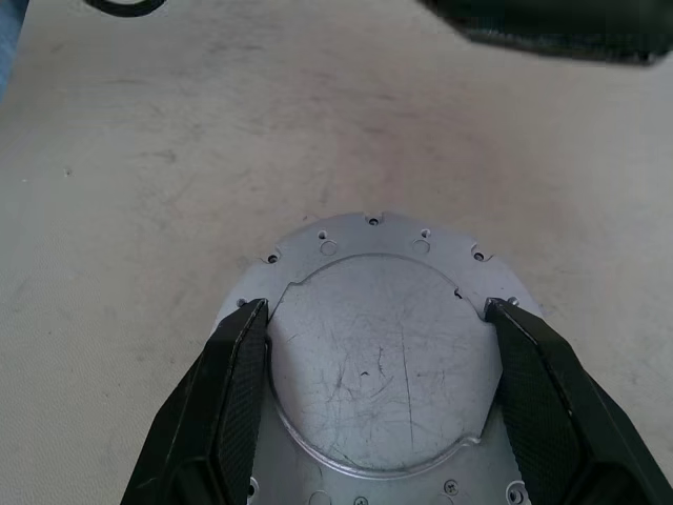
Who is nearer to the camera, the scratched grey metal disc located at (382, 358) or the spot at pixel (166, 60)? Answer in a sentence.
The nearer to the camera, of the scratched grey metal disc located at (382, 358) and the spot at pixel (166, 60), is the scratched grey metal disc located at (382, 358).

